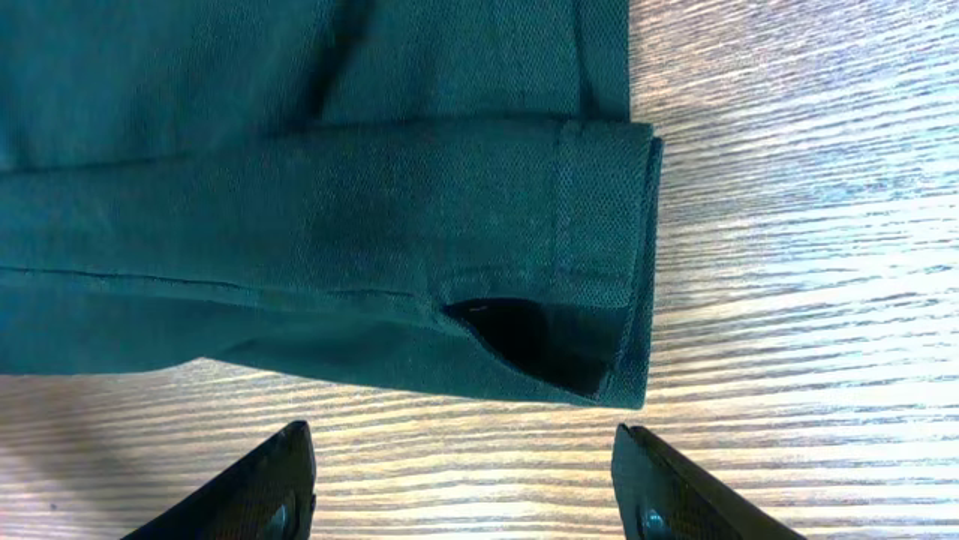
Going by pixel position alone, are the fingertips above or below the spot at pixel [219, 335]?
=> below
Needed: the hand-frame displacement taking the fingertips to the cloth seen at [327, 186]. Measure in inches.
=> left by 1.6 inches / up by 1.4 inches / forward by 2.4 inches
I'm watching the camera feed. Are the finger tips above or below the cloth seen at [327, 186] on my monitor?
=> below
